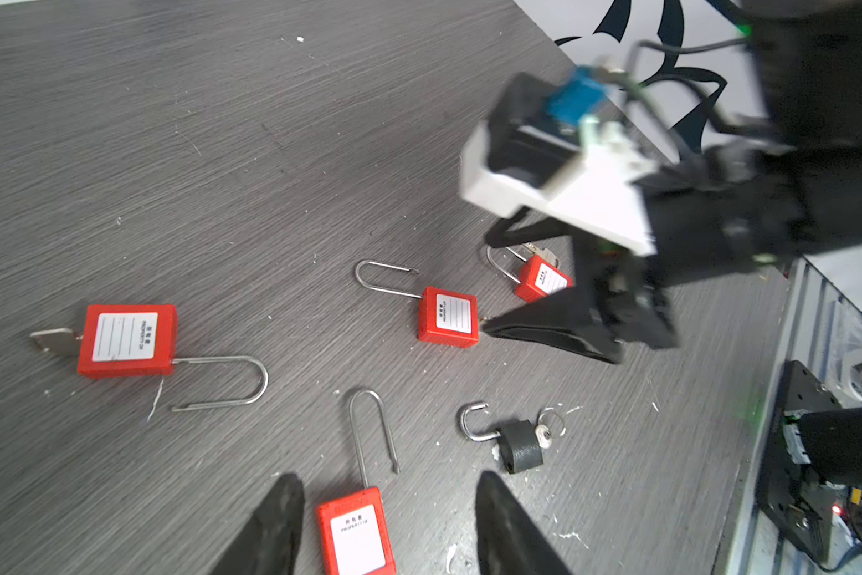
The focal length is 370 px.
Prompt: If you index the photo as a matrix with rows counted from the top, does the lock at column 447, row 308 sit in an earlier row than the red padlock at column 358, row 555?
Response: Yes

Prompt: From the camera's view, which side of the gripper is the lock at column 447, row 308 not on, right or left?
Response: Left

Prompt: In the camera view, which side of the lock at column 447, row 308, left or right, faces away from the gripper?
Response: Right

Prompt: Suppose scene points in front of the lens get negative z values. Which object's z is the minimum of the two, the red padlock at column 358, row 555 or the round shackle at column 366, row 262?
Response: The round shackle

Prompt: Advising a photographer using on-camera flash on two matching objects: which risks being underexposed, the round shackle at column 366, row 262 or the red padlock at column 358, row 555?
Response: The round shackle

